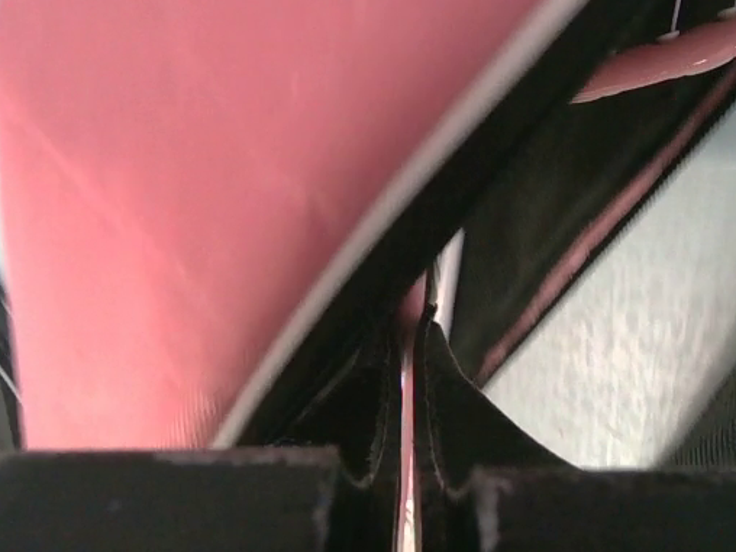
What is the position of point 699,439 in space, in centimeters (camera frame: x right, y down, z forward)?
(9.6, 4.7, 17.4)

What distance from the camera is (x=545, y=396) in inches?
7.88

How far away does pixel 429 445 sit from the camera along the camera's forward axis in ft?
0.26

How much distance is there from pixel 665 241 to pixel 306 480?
14.5 cm

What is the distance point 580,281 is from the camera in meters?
0.17

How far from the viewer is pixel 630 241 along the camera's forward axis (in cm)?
16.0

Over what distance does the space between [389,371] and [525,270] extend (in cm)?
8.6

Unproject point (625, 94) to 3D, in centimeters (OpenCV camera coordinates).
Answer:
(6.1, -4.3, 14.2)

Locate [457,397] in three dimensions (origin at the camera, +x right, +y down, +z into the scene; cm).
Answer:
(1.4, 1.9, 9.5)

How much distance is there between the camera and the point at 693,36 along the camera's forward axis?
5.00 inches

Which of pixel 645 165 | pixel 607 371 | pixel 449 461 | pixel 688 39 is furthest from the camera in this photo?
pixel 607 371

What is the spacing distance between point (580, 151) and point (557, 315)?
2.05 inches

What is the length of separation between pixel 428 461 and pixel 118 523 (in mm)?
45

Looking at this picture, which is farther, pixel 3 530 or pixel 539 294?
pixel 539 294

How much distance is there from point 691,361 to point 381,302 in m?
0.09

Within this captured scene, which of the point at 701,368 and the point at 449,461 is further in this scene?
the point at 701,368

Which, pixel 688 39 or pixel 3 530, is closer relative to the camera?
pixel 3 530

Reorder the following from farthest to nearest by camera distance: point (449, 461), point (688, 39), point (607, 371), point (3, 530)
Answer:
point (607, 371) → point (688, 39) → point (449, 461) → point (3, 530)

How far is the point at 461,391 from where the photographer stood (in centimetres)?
9.8

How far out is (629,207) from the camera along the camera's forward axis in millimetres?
155

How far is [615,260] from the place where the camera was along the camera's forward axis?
0.539ft

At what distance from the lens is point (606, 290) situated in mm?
170

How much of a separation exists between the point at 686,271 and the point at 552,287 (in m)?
0.04
